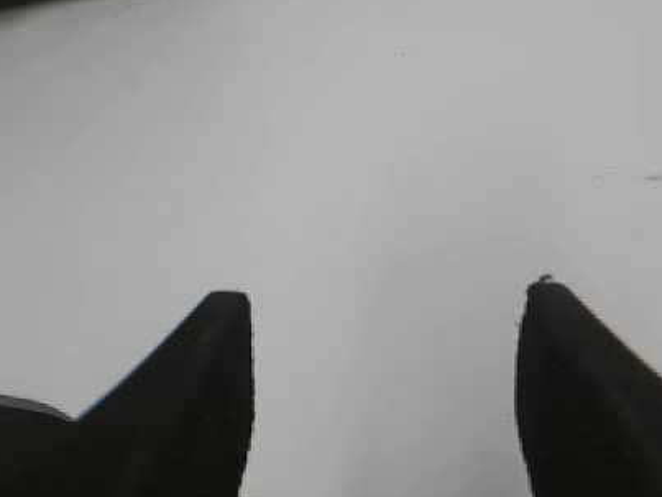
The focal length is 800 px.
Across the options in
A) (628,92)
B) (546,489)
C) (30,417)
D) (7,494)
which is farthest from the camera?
(628,92)

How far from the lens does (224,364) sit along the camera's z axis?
0.333 ft

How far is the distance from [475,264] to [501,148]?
0.073 meters

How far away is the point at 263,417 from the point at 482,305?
4.49 inches

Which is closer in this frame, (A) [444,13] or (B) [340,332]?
(B) [340,332]

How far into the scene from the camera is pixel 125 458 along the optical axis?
79 millimetres

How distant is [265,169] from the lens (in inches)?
16.95

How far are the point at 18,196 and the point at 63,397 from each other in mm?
114

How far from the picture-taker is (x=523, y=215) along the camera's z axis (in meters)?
0.409

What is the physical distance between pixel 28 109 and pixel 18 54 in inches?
1.63

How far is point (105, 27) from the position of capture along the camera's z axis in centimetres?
48.3

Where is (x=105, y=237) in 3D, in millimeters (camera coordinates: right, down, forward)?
(-112, -6, 416)

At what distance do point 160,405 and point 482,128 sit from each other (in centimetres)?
37.2

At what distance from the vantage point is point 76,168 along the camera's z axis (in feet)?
1.430

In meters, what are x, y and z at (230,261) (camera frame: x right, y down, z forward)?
(-0.049, 0.006, 0.406)

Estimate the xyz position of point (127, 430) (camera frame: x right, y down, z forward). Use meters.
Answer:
(-0.020, 0.018, 0.084)

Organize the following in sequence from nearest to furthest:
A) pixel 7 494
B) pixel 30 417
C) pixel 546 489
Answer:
pixel 7 494, pixel 546 489, pixel 30 417

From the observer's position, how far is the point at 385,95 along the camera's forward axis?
450 mm

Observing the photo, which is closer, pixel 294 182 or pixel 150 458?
pixel 150 458

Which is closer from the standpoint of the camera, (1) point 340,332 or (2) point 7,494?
(2) point 7,494

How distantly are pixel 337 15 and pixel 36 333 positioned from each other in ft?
0.797

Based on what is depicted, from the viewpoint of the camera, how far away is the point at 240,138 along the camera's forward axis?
44.0 centimetres

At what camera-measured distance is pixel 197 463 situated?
3.63 inches
